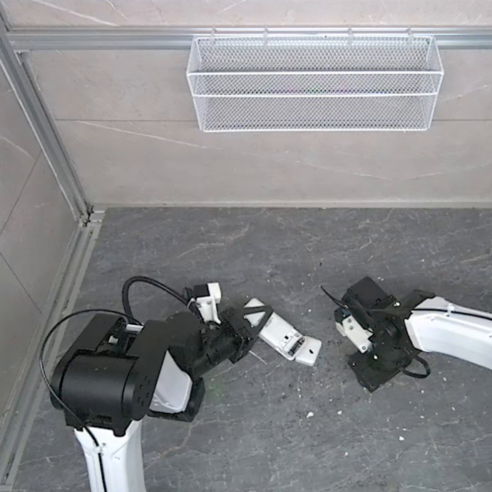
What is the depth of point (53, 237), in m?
1.175
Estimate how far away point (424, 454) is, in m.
0.871
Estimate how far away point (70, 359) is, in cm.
56.2
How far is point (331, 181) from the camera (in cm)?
121.0
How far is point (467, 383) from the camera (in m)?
0.958
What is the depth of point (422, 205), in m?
1.250
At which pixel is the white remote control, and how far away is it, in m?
(279, 332), 0.941 m
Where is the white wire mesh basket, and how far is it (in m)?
(234, 90), 0.900 m
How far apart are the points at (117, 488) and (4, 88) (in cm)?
77.5
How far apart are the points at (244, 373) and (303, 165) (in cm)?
48.7
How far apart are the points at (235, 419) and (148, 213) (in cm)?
56.2
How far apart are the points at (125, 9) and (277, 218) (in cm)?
52.2
